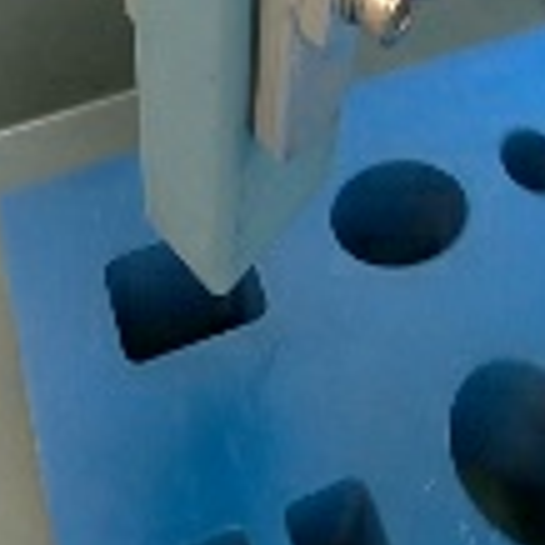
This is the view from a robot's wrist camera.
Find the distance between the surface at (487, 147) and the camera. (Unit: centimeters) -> About 26.7 cm.
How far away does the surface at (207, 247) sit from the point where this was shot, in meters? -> About 0.169 m.
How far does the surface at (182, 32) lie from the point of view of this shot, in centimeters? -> About 13.5 cm.
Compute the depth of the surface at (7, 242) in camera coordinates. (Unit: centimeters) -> About 22.8 cm.
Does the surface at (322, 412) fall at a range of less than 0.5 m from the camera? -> Yes.
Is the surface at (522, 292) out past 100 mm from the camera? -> Yes.
